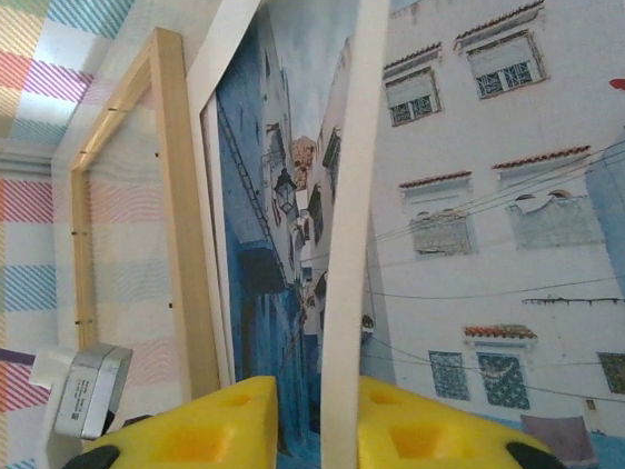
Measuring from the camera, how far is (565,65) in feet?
0.54

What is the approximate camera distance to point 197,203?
0.37 meters

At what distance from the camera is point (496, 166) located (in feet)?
0.60

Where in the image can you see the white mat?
[358, 189]

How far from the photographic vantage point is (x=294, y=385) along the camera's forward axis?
27.4 centimetres

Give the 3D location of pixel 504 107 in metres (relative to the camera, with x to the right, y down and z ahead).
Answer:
(0.078, -0.052, 0.180)

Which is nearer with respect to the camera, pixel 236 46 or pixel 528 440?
pixel 528 440

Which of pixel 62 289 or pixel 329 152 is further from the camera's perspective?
pixel 62 289

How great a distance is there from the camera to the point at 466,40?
0.19m

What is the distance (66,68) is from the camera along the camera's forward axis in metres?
0.62

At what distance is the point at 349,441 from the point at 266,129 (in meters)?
0.26

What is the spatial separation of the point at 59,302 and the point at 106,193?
320 mm

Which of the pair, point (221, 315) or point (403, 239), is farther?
point (221, 315)

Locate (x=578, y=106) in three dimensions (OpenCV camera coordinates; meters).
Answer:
(0.097, -0.047, 0.160)

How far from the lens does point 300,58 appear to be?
27.5 centimetres

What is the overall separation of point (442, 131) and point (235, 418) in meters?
0.17

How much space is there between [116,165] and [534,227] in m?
0.51

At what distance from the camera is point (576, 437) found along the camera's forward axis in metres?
0.16
